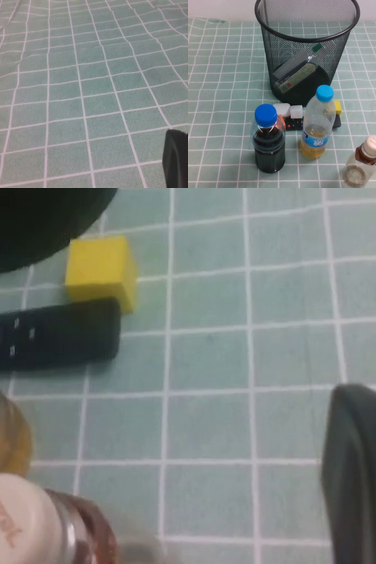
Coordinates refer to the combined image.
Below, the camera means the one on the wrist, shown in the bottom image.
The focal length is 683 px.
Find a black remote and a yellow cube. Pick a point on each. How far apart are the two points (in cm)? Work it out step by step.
Black remote: pixel (36, 337), depth ~ 43.3 cm
Yellow cube: pixel (101, 270), depth ~ 42.2 cm
Difference in the image plane ~ 5.8 cm
Depth difference = 43.3 - 42.2 = 1.1 cm
Total distance = sqrt(difference in the image plane**2 + depth difference**2) = sqrt(5.8**2 + 1.1**2) = 5.9 cm
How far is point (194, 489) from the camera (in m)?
0.374
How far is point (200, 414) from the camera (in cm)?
39.6
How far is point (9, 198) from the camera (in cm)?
44.4
